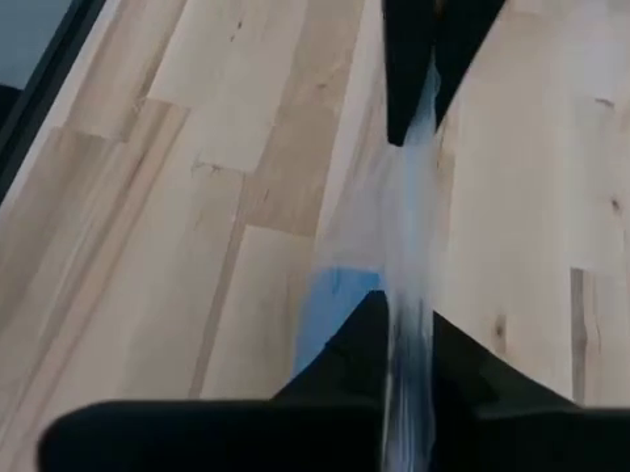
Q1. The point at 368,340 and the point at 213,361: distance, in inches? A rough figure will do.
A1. about 7 in

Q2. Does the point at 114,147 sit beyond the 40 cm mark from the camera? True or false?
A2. false

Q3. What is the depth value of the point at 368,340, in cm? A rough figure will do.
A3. about 8 cm

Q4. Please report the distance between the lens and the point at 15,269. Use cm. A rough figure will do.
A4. about 26 cm

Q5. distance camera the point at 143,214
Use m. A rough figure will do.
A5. about 0.27 m

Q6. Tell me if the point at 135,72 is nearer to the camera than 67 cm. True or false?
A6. true

